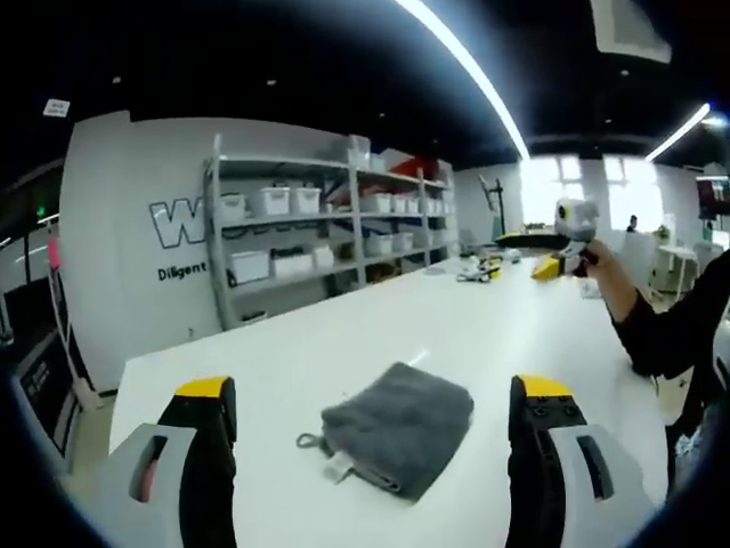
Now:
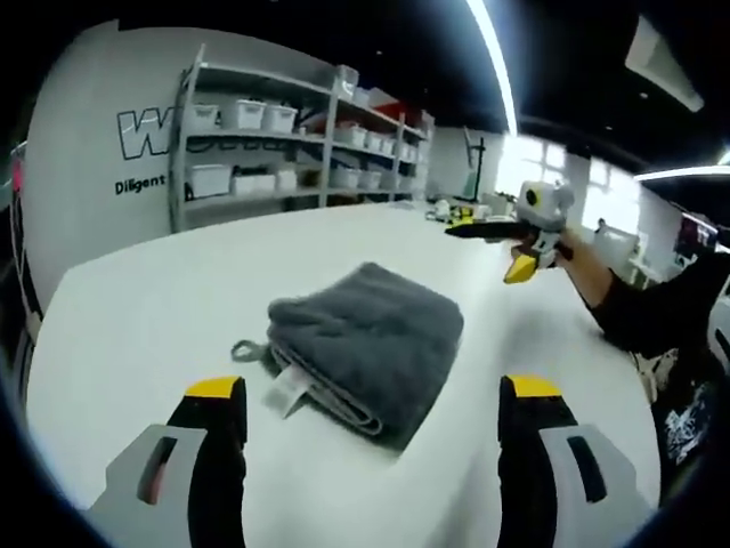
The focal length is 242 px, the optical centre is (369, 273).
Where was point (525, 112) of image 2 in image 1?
[530, 133]
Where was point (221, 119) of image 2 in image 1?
[250, 206]
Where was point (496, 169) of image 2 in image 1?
[520, 201]
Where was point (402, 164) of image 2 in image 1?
[430, 220]
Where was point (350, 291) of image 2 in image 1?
[380, 393]
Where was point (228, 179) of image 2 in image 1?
[267, 263]
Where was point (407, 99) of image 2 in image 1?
[421, 153]
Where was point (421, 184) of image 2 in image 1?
[453, 235]
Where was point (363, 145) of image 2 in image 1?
[389, 210]
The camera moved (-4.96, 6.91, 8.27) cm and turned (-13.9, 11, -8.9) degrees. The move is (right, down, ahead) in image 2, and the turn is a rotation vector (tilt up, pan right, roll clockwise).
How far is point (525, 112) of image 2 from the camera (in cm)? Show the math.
Same point in image 1: (530, 133)
Lens distortion: too large to triangulate
Depth ≈ 334.7 cm
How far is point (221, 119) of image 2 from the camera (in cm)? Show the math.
Same point in image 1: (250, 206)
Lens distortion: too large to triangulate
Depth ≈ 144.1 cm
